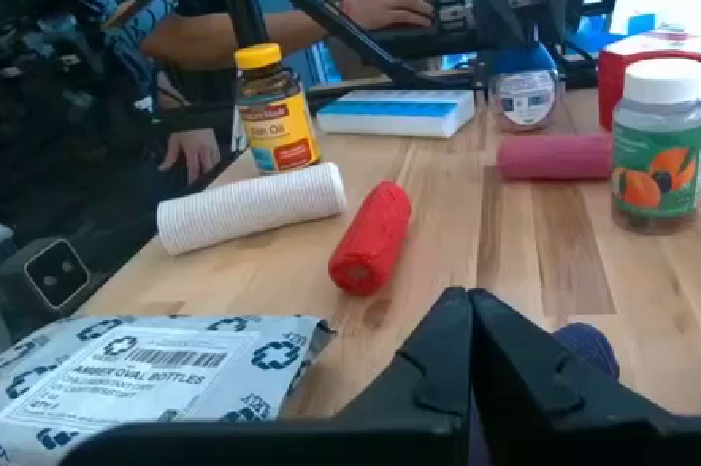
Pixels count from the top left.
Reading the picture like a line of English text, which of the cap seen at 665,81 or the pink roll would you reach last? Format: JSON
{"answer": "the cap"}
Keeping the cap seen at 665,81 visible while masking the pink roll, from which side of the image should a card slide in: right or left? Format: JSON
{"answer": "left"}
